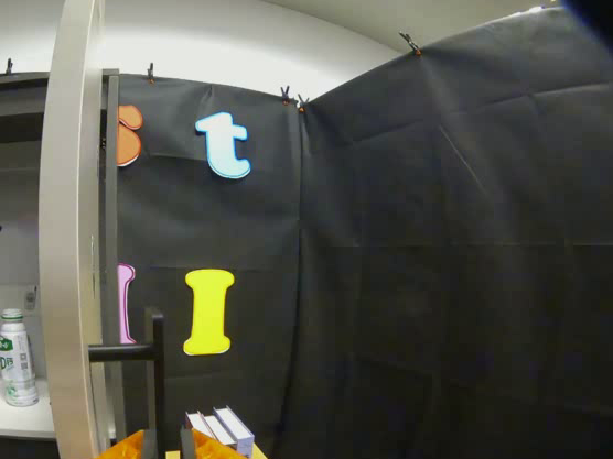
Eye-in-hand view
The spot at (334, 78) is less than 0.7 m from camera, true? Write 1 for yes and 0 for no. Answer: 0
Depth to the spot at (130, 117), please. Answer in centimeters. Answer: 92.6
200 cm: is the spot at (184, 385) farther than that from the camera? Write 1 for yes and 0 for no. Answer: 0
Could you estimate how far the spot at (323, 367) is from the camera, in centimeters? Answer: 101.7
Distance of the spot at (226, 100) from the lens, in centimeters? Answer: 113.6
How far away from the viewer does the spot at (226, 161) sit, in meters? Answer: 1.079
